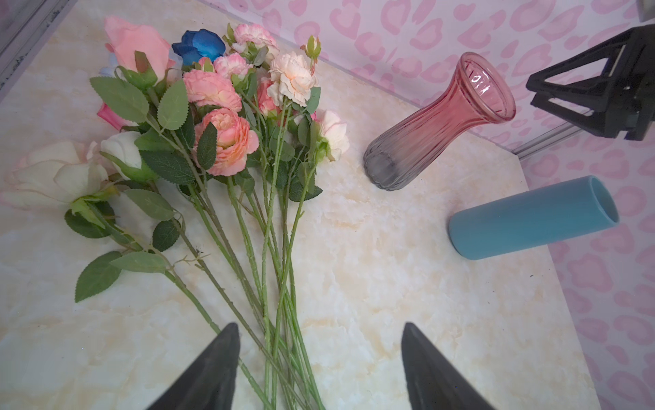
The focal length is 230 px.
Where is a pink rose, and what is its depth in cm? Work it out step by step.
Position in the image: (210, 90)
Edge pixels: (210, 104), (215, 73)
Size in pixels = √((215 − 210)² + (104 − 73)²) = 31 px
True size ≈ 3.6 cm
Depth = focal length × true size ÷ size in pixels = 230 × 3.6 ÷ 31 = 26.7 cm
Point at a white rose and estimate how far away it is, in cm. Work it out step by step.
Position in the image: (292, 77)
Edge pixels: (271, 79), (317, 79)
Size in pixels = 317 − 271 = 46 px
True size ≈ 6.9 cm
Depth = focal length × true size ÷ size in pixels = 230 × 6.9 ÷ 46 = 34.5 cm
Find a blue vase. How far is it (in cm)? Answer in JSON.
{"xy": [567, 209], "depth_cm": 33.2}
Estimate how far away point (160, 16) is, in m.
0.379
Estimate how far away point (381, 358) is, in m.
0.338
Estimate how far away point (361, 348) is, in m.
0.332
